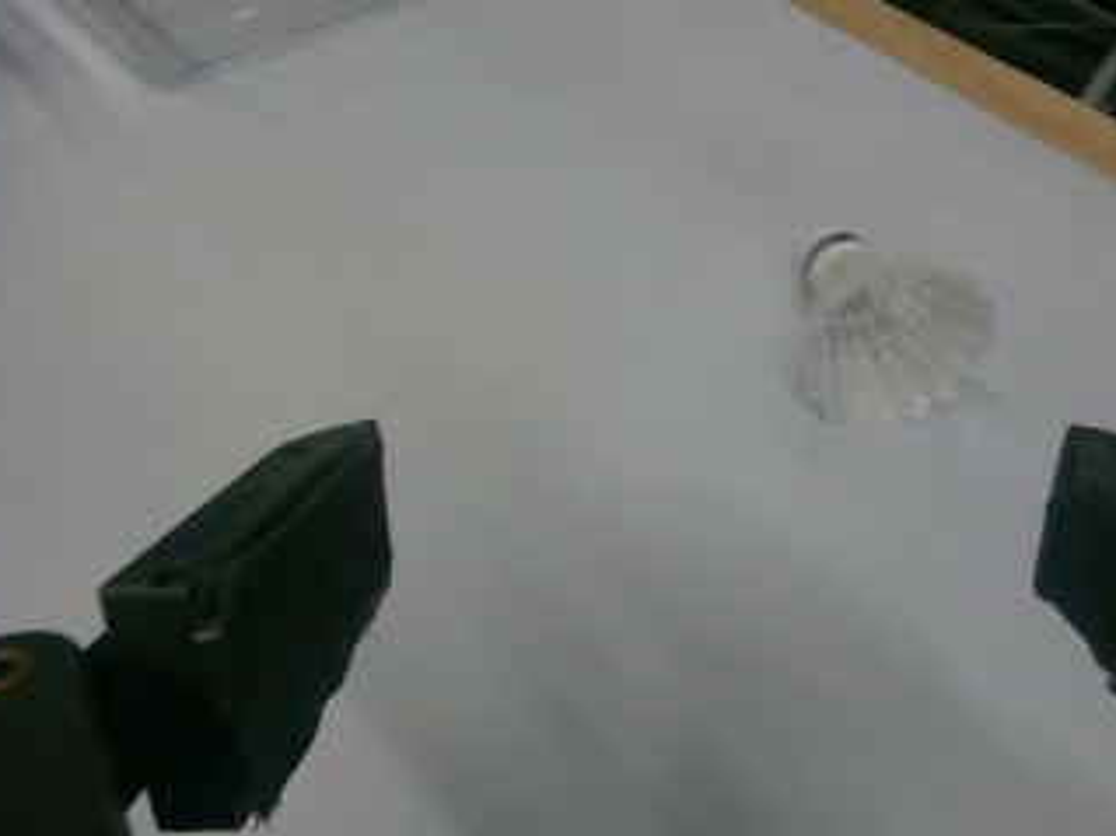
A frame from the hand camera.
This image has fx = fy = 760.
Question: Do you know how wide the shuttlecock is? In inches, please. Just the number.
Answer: 2.7

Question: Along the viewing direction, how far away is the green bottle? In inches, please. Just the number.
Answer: Not in view

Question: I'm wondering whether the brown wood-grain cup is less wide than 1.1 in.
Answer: Not found

